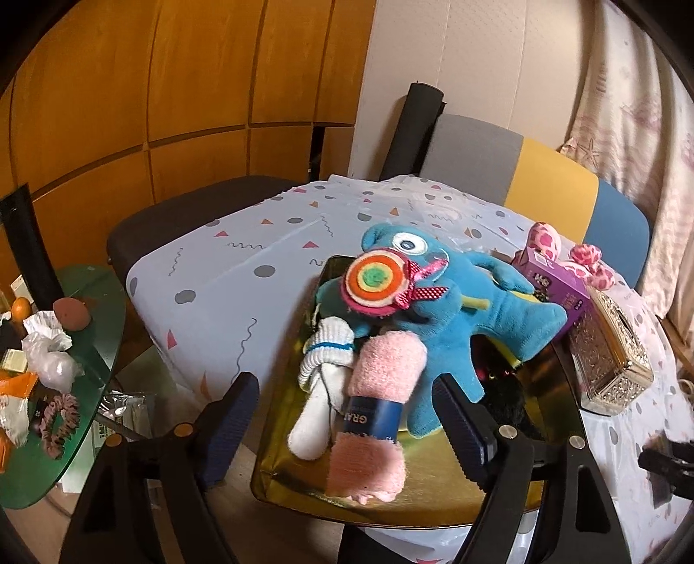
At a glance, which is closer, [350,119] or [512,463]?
[512,463]

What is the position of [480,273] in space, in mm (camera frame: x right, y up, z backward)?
(118, 26, -211)

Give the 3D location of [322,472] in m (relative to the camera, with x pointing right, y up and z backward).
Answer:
(-0.017, -0.129, -0.174)

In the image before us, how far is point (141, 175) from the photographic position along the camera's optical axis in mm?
497

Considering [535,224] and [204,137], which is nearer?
[535,224]

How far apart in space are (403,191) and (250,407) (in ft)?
2.45

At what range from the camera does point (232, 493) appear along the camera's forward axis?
0.56 meters

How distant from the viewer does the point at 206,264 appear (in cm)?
36.2

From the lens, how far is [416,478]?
176mm

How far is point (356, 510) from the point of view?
154 mm

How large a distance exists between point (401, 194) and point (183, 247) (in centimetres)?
56.3

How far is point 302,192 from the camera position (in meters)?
0.64

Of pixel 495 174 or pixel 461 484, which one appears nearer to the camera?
pixel 461 484

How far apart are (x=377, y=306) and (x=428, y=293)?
3.9cm

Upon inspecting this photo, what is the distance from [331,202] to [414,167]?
0.72 meters

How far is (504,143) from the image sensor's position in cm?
78.6

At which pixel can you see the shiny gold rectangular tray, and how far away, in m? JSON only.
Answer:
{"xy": [433, 477], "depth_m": 0.177}

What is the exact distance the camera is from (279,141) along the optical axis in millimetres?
895

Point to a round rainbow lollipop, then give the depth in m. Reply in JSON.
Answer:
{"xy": [375, 281], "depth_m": 0.204}
